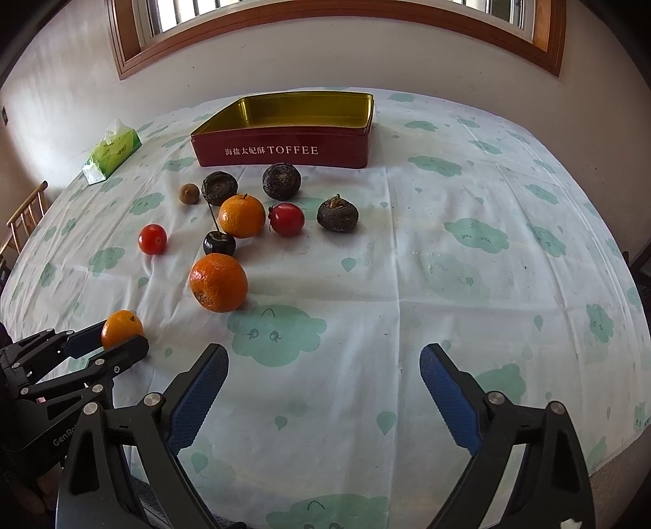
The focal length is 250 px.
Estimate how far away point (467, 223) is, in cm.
21.4
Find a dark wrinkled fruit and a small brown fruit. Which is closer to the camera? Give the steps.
Dark wrinkled fruit: pixel (337, 215), depth ≈ 19.7 cm
Small brown fruit: pixel (188, 193), depth ≈ 23.4 cm
Compare the depths: 19.7 < 23.4
Closer: dark wrinkled fruit
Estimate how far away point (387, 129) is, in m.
0.34
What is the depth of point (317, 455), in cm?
11.6
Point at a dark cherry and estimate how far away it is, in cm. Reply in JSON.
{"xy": [215, 243], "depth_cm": 18.2}
